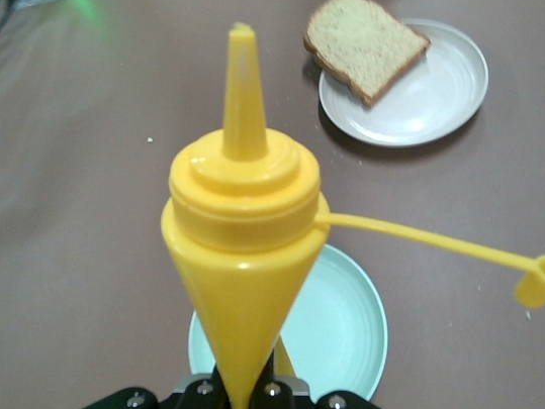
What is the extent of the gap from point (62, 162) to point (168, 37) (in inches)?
10.79

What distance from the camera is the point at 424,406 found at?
1.114 feet

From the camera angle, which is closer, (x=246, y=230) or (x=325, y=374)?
(x=246, y=230)

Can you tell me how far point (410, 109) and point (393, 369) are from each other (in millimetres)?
304

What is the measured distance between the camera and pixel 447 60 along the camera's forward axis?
19.60 inches

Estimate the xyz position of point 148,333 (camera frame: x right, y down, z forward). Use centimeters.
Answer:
(-14.1, 14.7, 43.8)

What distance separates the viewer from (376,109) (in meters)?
0.495

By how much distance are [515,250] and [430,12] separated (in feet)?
1.180

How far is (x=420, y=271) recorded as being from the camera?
396mm

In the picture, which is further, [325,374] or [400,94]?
[400,94]

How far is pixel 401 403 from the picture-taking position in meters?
0.345

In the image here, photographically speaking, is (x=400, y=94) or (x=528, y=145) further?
(x=400, y=94)

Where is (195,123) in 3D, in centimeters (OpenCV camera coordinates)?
(-11.1, -11.7, 57.2)

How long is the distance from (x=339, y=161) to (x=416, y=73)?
157 millimetres

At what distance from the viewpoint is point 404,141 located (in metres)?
0.457

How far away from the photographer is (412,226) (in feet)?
1.381

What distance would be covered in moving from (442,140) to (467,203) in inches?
3.37

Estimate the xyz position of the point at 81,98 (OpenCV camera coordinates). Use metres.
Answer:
(-0.321, -0.178, 0.664)

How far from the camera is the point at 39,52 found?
76.1 centimetres

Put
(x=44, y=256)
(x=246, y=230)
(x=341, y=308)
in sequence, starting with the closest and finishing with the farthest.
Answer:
(x=246, y=230) → (x=341, y=308) → (x=44, y=256)

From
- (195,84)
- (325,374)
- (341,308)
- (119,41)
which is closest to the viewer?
(325,374)

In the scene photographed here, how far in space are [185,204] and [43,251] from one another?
0.530m

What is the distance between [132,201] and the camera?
535mm
